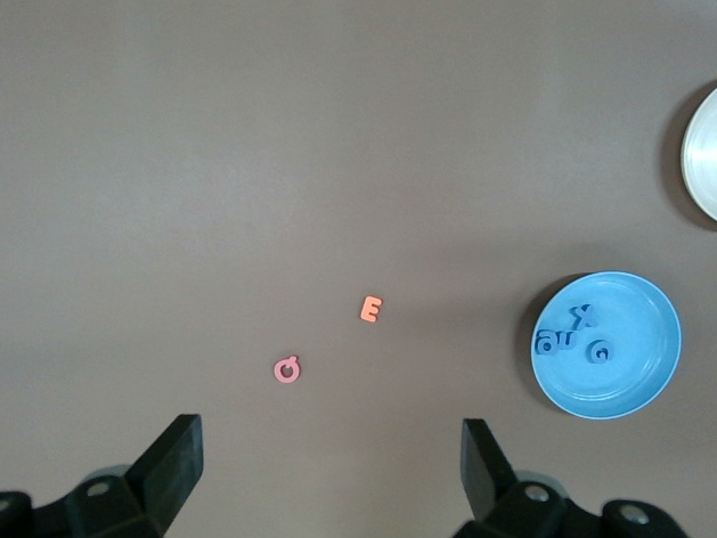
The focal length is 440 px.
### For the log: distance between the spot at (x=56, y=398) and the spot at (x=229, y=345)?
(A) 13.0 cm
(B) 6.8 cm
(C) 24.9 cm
(C)

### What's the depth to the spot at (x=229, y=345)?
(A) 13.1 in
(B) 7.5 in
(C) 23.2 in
(C)

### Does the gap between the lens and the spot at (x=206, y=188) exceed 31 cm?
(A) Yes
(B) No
(A)

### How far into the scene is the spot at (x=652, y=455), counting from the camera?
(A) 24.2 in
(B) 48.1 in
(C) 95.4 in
(A)

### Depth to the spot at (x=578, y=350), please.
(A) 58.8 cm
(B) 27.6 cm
(A)

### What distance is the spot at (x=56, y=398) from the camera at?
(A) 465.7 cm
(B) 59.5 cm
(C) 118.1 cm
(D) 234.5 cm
(B)

